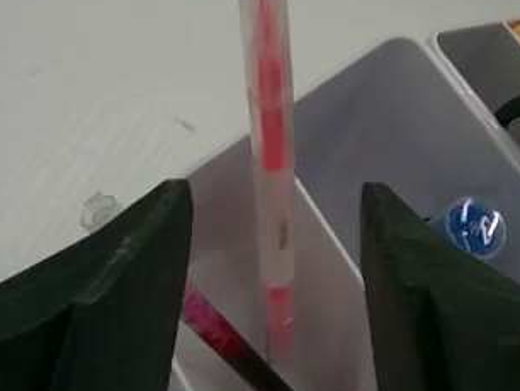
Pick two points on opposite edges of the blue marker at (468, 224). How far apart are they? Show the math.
Physical size ≈ 1.7 cm
Edge pixels: (446, 211), (502, 244)
Size in pixels = √((502 - 446)² + (244 - 211)²) = 65 px
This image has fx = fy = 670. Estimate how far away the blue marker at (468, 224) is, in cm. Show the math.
Distance = focal length × physical size / size in pixels = 670 × 1.7 / 65 = 17.5 cm
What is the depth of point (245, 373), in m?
0.21
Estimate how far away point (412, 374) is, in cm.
8.5
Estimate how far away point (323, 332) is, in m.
0.21
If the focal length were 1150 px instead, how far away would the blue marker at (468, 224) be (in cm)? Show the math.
Distance = focal length × physical size / size in pixels = 1150 × 1.7 / 65 = 30.1 cm
